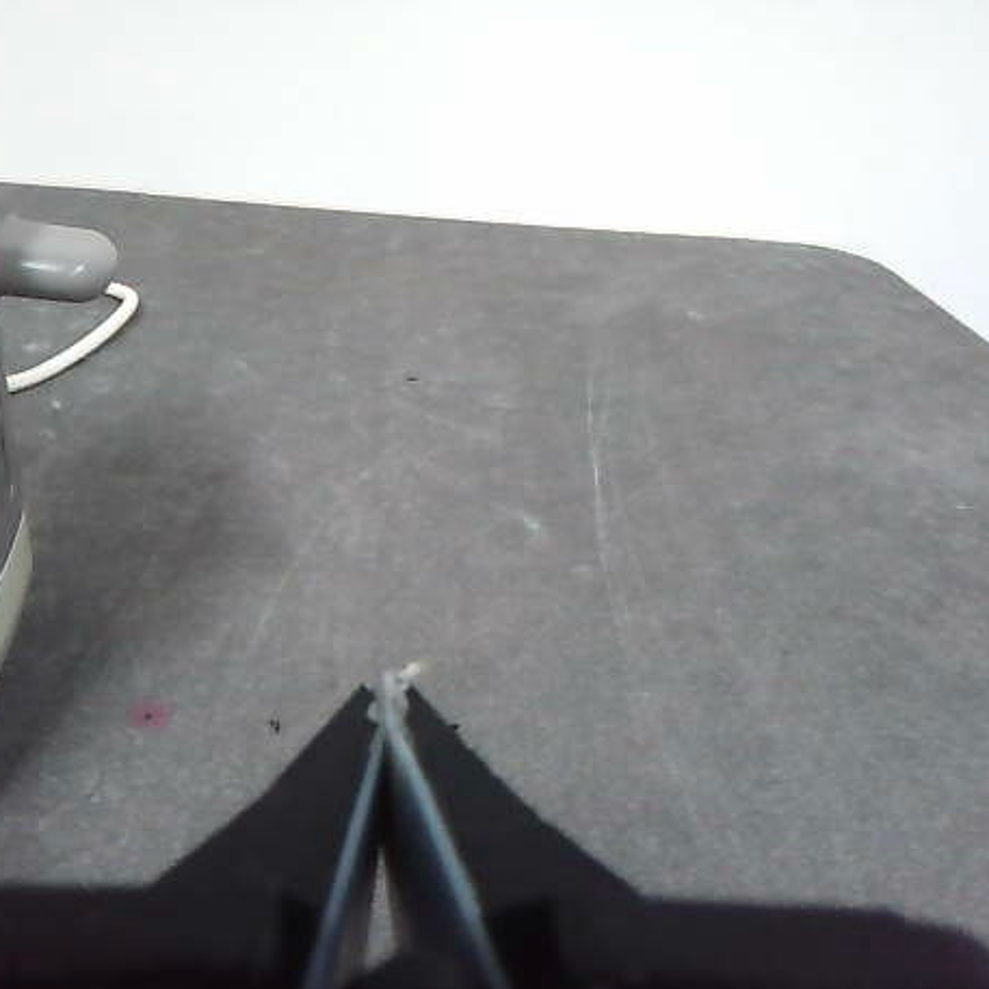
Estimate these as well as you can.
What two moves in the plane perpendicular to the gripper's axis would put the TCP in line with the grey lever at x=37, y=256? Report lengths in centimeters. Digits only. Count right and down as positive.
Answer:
[-8.9, -4.5]
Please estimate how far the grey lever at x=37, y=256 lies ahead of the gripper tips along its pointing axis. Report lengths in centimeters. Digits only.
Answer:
13.2
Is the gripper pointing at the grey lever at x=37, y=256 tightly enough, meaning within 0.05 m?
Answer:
No
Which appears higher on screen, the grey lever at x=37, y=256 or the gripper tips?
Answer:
The grey lever at x=37, y=256
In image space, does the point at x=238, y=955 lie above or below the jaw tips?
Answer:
Below
